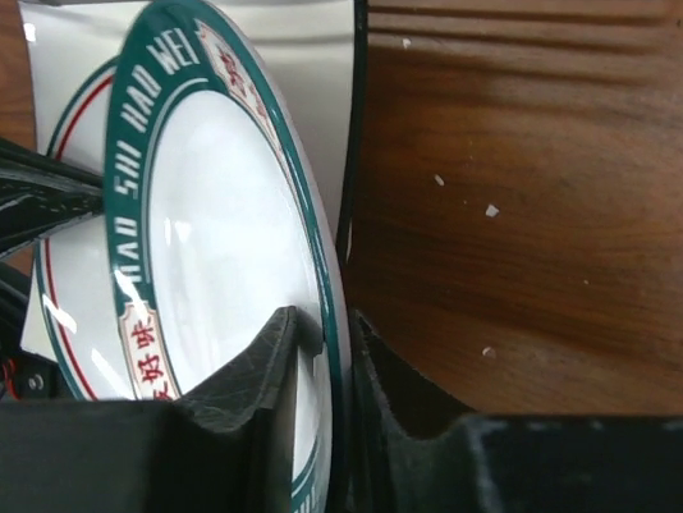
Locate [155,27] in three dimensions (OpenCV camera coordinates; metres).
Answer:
(-0.064, -0.079, 0.171)

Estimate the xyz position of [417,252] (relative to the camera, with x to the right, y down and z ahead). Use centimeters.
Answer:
(3.6, -0.2, 24.2)

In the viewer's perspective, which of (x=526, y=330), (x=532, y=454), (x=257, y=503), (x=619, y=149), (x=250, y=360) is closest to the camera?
(x=532, y=454)

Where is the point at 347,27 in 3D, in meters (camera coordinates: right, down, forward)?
(0.002, -0.077, 0.169)

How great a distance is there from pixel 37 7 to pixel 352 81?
0.641ft

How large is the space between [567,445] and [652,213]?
0.189 m

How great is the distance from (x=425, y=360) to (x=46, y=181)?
200 mm

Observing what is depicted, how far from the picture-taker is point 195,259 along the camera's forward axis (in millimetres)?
217

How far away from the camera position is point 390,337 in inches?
10.09

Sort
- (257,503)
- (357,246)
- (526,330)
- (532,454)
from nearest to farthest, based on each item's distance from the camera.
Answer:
(532,454), (257,503), (526,330), (357,246)

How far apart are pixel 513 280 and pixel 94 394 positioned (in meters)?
0.224

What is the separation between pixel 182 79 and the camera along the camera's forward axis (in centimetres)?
18.4

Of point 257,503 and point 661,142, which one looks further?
point 661,142

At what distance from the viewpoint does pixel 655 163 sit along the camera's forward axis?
0.613 feet

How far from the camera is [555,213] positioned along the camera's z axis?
0.680 feet

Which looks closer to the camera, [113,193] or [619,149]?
[619,149]

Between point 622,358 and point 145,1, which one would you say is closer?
point 622,358

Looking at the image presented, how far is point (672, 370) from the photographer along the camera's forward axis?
0.193m

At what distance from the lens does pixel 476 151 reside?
0.725ft

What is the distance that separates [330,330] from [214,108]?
0.358 feet

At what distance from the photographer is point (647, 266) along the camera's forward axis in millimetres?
192

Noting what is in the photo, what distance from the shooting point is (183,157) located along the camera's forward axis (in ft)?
0.675

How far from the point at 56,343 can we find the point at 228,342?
13.3 centimetres
